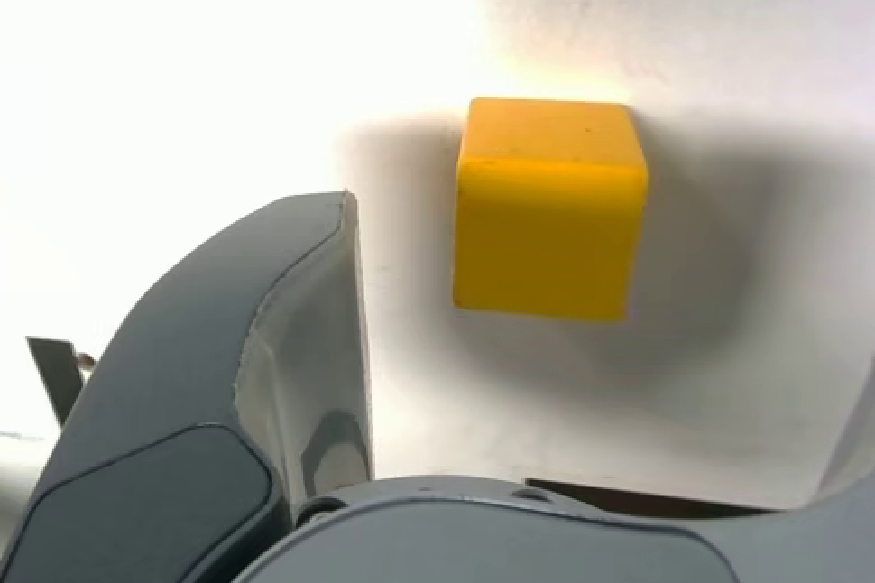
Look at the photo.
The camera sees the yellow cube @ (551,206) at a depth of 153 mm.
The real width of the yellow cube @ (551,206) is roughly 40 mm.
